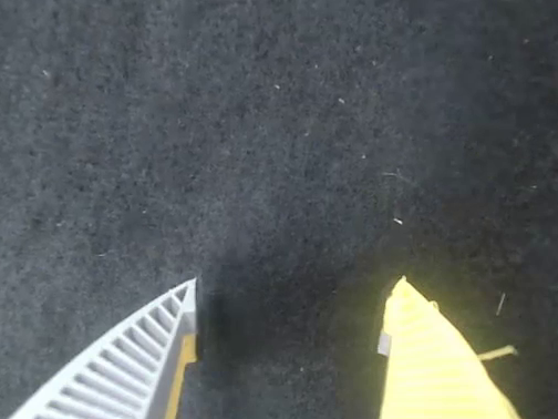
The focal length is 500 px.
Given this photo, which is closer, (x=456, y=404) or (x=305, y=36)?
(x=456, y=404)

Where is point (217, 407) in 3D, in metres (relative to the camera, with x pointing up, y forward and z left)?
(-0.050, 0.126, 0.016)

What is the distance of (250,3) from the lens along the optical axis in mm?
123

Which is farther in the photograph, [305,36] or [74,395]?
[305,36]

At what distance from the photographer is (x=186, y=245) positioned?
12.4 cm

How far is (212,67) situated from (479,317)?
0.091 m

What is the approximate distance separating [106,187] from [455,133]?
0.087 meters

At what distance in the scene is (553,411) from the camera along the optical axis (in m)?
0.130

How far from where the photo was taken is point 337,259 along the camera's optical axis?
126 mm

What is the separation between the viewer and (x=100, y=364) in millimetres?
89

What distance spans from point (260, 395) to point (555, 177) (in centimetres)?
9.0

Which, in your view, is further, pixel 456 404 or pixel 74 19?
pixel 74 19

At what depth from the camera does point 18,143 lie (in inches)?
4.80

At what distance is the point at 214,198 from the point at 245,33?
41mm

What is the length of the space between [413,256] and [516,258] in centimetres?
2.5

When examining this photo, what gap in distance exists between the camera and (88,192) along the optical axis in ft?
0.403

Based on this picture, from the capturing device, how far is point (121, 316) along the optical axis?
0.125 metres

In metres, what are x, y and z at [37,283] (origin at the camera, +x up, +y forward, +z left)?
(-0.018, 0.123, 0.061)

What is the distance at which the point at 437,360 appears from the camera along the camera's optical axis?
9.7cm

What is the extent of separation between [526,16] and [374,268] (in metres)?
0.071

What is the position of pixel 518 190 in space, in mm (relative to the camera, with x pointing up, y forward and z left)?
(5, 127, -59)
